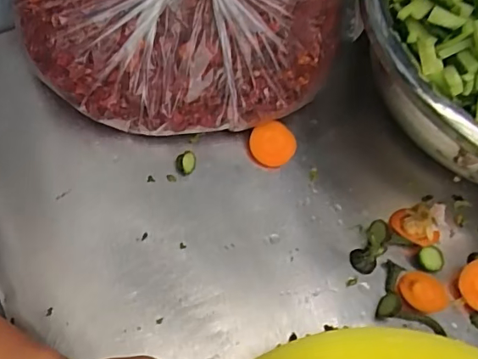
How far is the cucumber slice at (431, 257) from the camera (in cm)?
41.4
